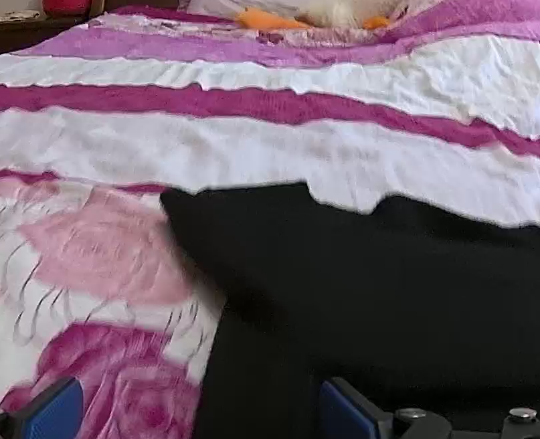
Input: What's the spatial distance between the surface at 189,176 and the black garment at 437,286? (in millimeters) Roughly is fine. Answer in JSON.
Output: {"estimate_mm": 215}
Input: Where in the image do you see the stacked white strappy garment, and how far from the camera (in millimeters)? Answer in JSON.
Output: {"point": null, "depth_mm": null}
